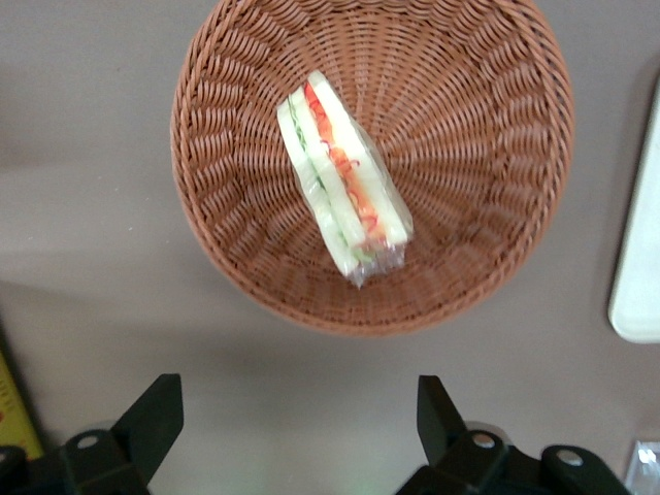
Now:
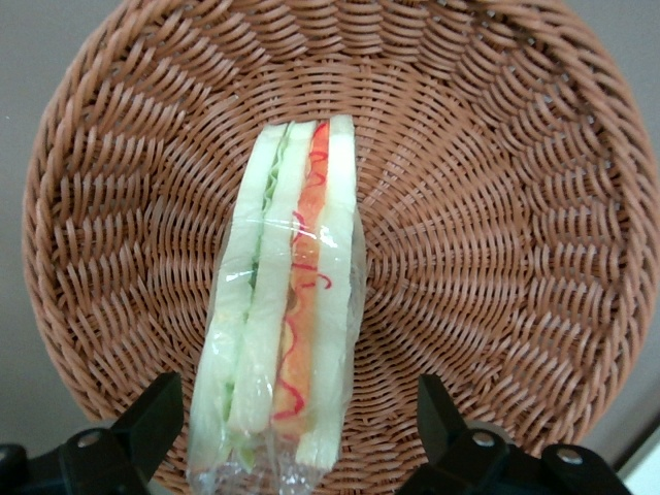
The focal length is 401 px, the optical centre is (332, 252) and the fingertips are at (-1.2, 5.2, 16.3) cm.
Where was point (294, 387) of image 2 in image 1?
[368, 215]
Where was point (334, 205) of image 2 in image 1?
[337, 123]
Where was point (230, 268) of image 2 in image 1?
[307, 187]
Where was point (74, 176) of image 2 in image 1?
[197, 171]
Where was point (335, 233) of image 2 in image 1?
[346, 136]
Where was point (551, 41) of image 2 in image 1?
out of view
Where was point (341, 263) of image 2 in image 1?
[358, 149]
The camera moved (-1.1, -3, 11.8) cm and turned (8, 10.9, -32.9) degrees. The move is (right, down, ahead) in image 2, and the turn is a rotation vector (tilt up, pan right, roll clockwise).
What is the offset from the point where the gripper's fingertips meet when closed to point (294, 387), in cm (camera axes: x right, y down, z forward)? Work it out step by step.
Same point in image 1: (368, 215)
Lens distortion: small
With the camera's turn undone = (368, 215) rotated by (-8, -10.9, 32.9) degrees = (294, 272)
Shift in y = 272 − 387 = -115 px
Pixels from centre = 272 − 252 = 20 px
Depth = (focal length × move down − pixels from centre × move ahead) ÷ shift = (401 × (-3) − 20 × 11.8) ÷ (-115) = (-1203 − 236) ÷ (-115) = -1439 ÷ (-115) = 12.5 cm
Right of the camera = (x − centre x) × depth ÷ focal length = (294 − 332) × 12.5 ÷ 401 = -1.2 cm
Down from the camera = (y − centre y) × depth ÷ focal length = (387 − 252) × 12.5 ÷ 401 = 4.2 cm
From the fingertips = (right, down, depth) − fingertips = (-1.2, 4.2, 12.5) − (-1.2, 5.2, 16.3) = (0.0, -1.0, -3.8) cm
Between the fingers? maybe
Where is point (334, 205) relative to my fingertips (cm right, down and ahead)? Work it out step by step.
Same point in image 1: (337, 123)
Lens distortion: small
With the camera's turn undone = (337, 123) rotated by (-8, -10.9, 32.9) degrees = (317, 181)
Shift in y = 181 − 205 = -24 px
Pixels from centre = 181 − 252 = -71 px
Depth = (focal length × move down − pixels from centre × move ahead) ÷ shift = (401 × (-3) − (-71) × 11.8) ÷ (-24) = (-1203 − (-837.8)) ÷ (-24) = -365.2 ÷ (-24) = 15.2 cm
Right of the camera = (x − centre x) × depth ÷ focal length = (334 − 332) × 15.2 ÷ 401 = 0.1 cm
Down from the camera = (y − centre y) × depth ÷ focal length = (205 − 252) × 15.2 ÷ 401 = -1.8 cm
From the fingertips = (right, down, depth) − fingertips = (0.1, -1.8, 15.2) − (-1.2, 5.2, 16.3) = (1.3, -7.0, -1.1) cm
Between the fingers? no
